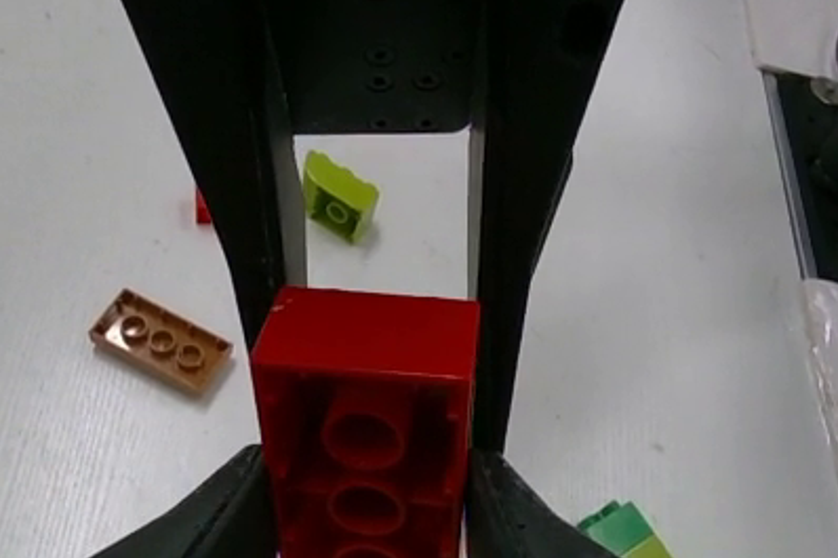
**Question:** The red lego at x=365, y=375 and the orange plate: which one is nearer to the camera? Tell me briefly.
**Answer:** the red lego

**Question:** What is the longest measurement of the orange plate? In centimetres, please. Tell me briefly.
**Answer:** About 6.4 cm.

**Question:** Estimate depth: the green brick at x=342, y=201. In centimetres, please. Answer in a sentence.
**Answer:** It's 45.9 cm away.

